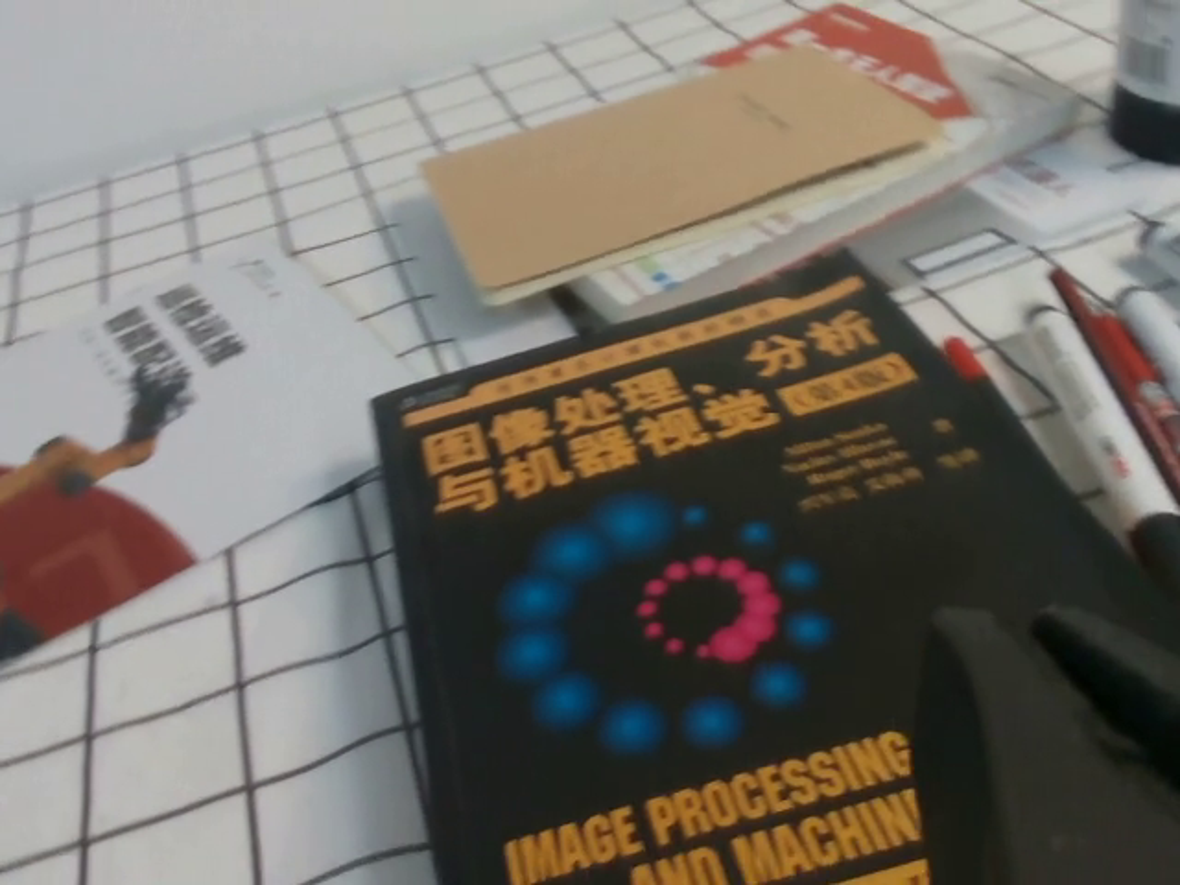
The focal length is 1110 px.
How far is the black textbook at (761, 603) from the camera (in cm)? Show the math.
Physical span ≈ 18.3 cm
Opposite edges: (422, 711), (1078, 504)
Span in the image = sqrt((1078 - 422)^2 + (711 - 504)^2) = 688 px
Depth = focal length * physical span / span in the image = 1110 * 18.3 / 688 = 29.5 cm
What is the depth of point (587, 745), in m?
0.270
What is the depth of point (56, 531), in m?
0.413
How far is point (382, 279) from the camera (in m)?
0.516
